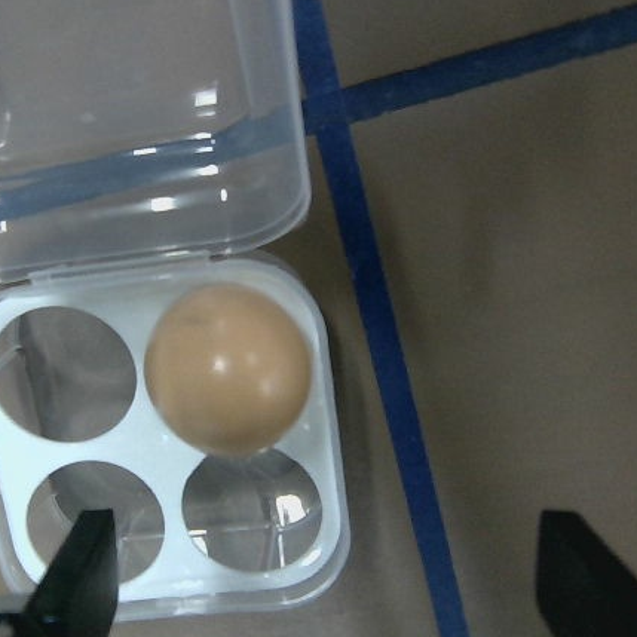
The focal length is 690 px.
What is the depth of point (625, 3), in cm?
18.9
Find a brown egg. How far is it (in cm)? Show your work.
Location: (229, 355)
Opposite edges: (169, 311), (287, 429)
Span in the image = √((287 − 169)² + (429 − 311)²) = 167 px
Actual span ≈ 4.2 cm
Depth = focal length × actual span ÷ span in the image = 690 × 4.2 ÷ 167 = 17.4 cm
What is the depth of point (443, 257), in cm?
20.7
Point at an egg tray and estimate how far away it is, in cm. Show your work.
Location: (15, 461)
Opposite edges: (130, 270), (170, 615)
Span in the image = √((170 − 130)² + (615 − 270)²) = 347 px
Actual span ≈ 10.5 cm
Depth = focal length × actual span ÷ span in the image = 690 × 10.5 ÷ 347 = 20.9 cm
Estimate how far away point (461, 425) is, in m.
0.219
